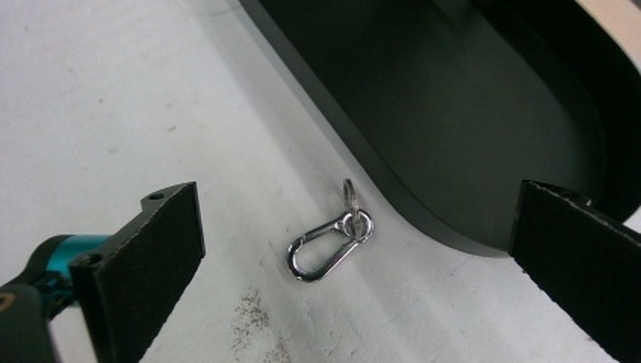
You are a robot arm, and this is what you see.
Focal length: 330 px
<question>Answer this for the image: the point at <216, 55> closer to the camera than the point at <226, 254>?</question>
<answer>no</answer>
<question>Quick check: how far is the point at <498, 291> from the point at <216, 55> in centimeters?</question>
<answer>20.6 cm</answer>
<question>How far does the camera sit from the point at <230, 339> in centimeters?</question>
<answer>15.4 cm</answer>
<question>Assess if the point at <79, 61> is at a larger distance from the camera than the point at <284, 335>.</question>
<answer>yes</answer>
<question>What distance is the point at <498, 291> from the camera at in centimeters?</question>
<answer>17.1 cm</answer>
